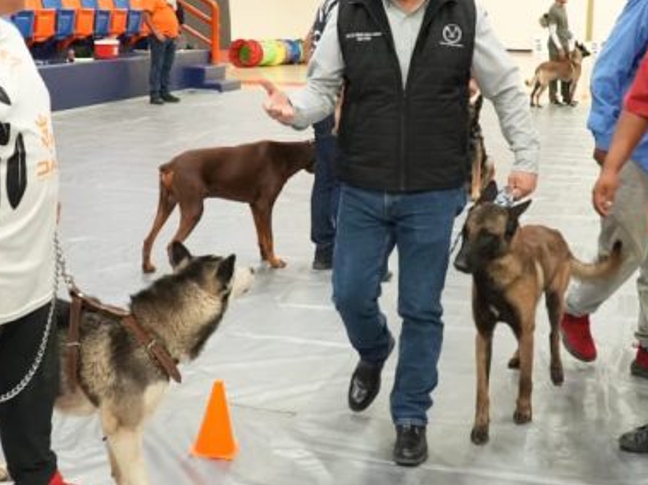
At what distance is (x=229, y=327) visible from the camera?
16.8 feet

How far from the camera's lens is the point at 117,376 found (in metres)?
3.08

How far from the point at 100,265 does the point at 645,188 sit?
3.27 m

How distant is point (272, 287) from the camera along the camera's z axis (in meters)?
5.83

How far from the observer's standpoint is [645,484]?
3.53 m

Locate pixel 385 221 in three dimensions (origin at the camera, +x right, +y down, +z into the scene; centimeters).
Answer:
(22, -8, 364)

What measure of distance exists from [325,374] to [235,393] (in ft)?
1.47

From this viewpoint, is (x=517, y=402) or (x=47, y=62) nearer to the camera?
(x=517, y=402)

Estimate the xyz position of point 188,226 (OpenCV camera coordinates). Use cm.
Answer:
(-76, -9, 591)

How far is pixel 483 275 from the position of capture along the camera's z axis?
3877 millimetres

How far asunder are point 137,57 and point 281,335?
38.5 feet

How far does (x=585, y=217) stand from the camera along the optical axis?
25.9ft

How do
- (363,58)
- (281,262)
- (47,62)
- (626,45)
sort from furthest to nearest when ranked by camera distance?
(47,62), (281,262), (626,45), (363,58)

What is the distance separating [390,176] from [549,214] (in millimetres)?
4679

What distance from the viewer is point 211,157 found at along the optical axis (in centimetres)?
603

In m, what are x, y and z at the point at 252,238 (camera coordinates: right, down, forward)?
(-0.48, -0.03, 7.03)

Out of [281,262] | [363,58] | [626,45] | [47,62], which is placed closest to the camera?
[363,58]

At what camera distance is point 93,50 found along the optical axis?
15702 millimetres

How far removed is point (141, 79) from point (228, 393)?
12194mm

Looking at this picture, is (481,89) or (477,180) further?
(477,180)

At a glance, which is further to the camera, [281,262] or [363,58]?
[281,262]

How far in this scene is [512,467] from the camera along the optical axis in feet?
12.0

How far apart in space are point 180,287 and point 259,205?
2922mm
